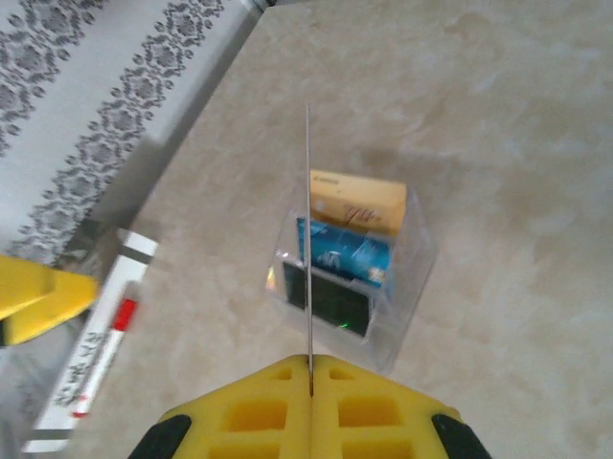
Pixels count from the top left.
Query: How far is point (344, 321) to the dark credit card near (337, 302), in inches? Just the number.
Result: 0.6
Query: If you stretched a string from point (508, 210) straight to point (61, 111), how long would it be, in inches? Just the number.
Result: 22.3
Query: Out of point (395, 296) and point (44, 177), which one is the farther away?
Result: point (44, 177)
